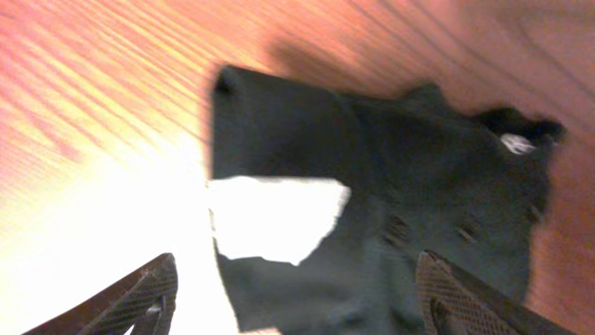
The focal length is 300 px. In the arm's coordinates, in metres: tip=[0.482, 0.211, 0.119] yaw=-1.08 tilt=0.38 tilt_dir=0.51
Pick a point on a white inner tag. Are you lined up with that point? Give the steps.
White inner tag: at (275, 214)
Going straight down, the gripper lands at: (297, 204)
Offset right in the picture ≈ -0.012 m
Offset up in the picture ≈ 0.001 m
Picture right, in the arm's axes = (cos(yaw), sin(yaw)) = (cos(-1.08), sin(-1.08)) = (0.471, -0.882)
Picture up, in the arm's axes = (-sin(yaw), cos(yaw)) = (0.882, 0.471)
Move = offset right * picture right + offset up * picture up = -0.012 * (0.471, -0.882) + 0.001 * (0.882, 0.471) = (-0.005, 0.011) m
Goal = tip + move = (0.482, 0.211) + (-0.005, 0.011) = (0.477, 0.222) m
Distance to move = sqrt((-0.005)^2 + 0.011^2) = 0.012 m
Lined up (within 0.02 m)? 0.012 < 0.02, so yes
